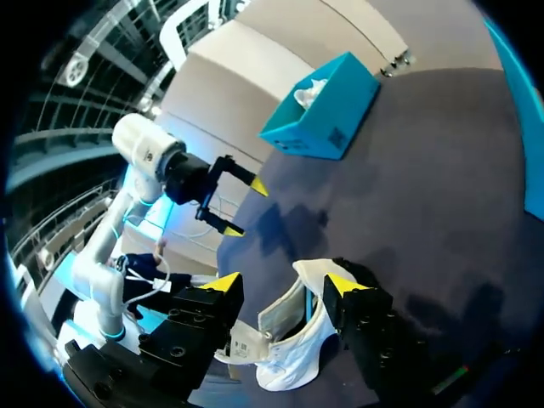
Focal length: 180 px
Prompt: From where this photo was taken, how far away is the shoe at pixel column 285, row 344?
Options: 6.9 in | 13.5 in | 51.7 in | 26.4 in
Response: 6.9 in

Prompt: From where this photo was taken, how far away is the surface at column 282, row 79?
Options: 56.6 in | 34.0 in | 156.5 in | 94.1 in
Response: 56.6 in

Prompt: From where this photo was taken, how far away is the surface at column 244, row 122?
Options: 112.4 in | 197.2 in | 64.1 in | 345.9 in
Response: 64.1 in

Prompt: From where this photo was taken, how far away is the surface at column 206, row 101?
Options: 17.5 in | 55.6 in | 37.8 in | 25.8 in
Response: 55.6 in

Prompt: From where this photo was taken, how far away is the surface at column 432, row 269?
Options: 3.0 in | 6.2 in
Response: 6.2 in

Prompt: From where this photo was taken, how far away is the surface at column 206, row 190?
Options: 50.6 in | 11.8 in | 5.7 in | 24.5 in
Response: 11.8 in

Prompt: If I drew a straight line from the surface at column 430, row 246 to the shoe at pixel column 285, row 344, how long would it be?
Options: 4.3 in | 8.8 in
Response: 8.8 in

